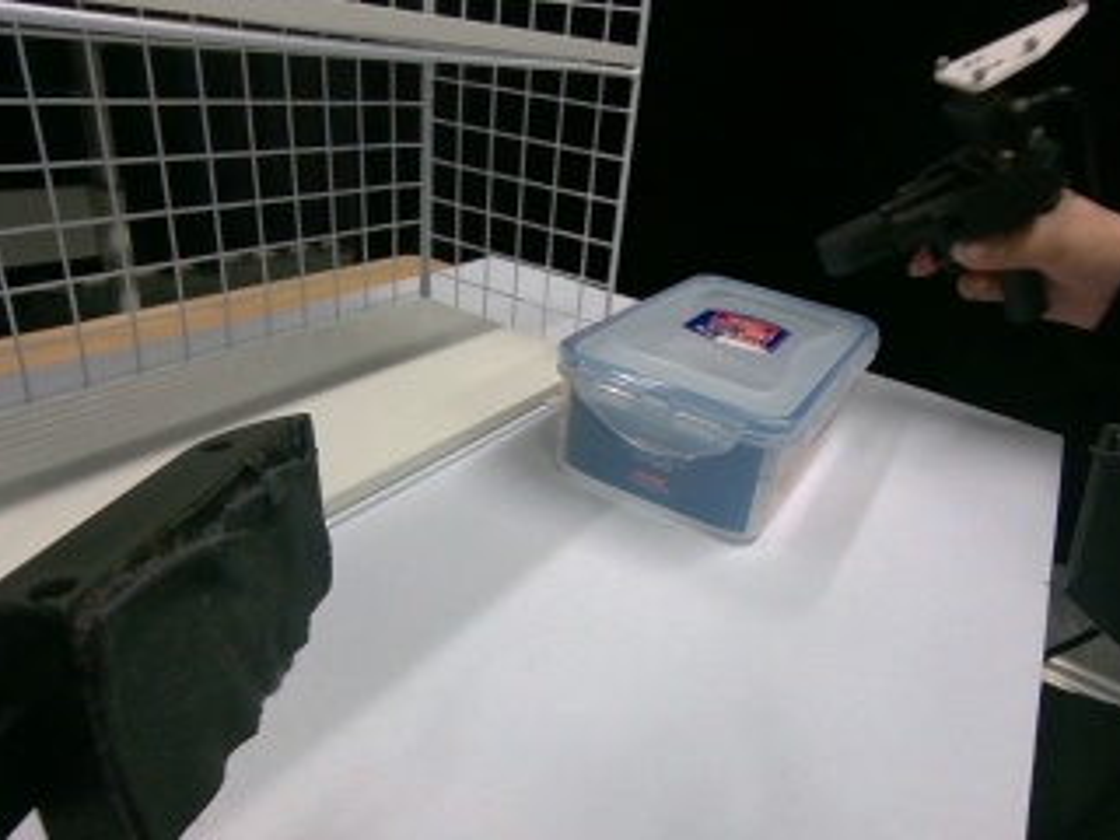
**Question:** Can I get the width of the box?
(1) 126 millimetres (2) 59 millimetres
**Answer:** (1) 126 millimetres

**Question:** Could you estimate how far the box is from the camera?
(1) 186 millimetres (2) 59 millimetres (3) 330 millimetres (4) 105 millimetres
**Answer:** (3) 330 millimetres

